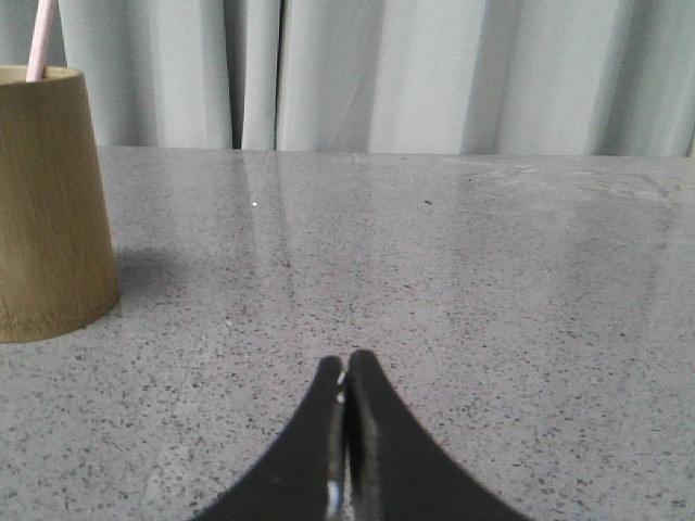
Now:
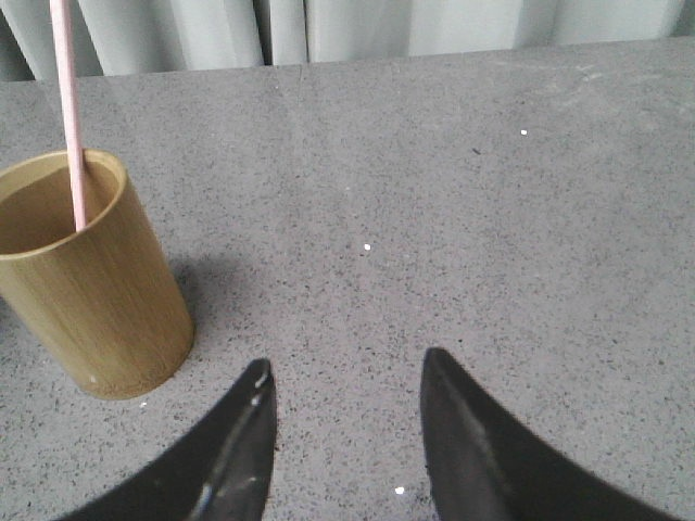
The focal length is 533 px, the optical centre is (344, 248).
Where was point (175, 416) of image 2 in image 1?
[77, 357]
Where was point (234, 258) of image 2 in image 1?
[176, 251]
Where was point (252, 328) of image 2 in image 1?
[184, 297]
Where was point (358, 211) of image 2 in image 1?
[312, 229]
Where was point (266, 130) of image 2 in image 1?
[227, 181]
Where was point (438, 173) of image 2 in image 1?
[391, 212]
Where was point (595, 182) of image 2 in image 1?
[540, 224]
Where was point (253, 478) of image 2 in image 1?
on the gripper
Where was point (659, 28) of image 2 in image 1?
[584, 149]
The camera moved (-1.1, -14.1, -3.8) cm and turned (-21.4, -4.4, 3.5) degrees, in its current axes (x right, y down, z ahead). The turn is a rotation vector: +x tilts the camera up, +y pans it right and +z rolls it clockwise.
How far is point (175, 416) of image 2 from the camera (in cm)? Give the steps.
Match in image 1: (77, 357)
Lens distortion: small
Without the rotation = (77, 357) rotated by (21.4, 4.4, -3.5) degrees = (130, 170)
Shift in y = 170 − 416 = -246 px
Pixels from centre = 170 − 248 = -78 px
Depth = (focal length × move down − pixels from centre × move ahead) / shift = (533 × (-14.1) − (-78) × (-3.8)) / (-246) = (-7515.3 − 296.4) / (-246) = -7811.7 / (-246) = 31.8 cm
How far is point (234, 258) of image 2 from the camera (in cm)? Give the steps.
Match in image 1: (176, 251)
Lens distortion: small
Without the rotation = (176, 251) rotated by (21.4, 4.4, -3.5) degrees = (205, 55)
Shift in y = 55 − 258 = -203 px
Pixels from centre = 55 − 248 = -193 px
Depth = (focal length × move down − pixels from centre × move ahead) / shift = (533 × (-14.1) − (-193) × (-3.8)) / (-203) = (-7515.3 − 733.4) / (-203) = -8248.7 / (-203) = 40.6 cm
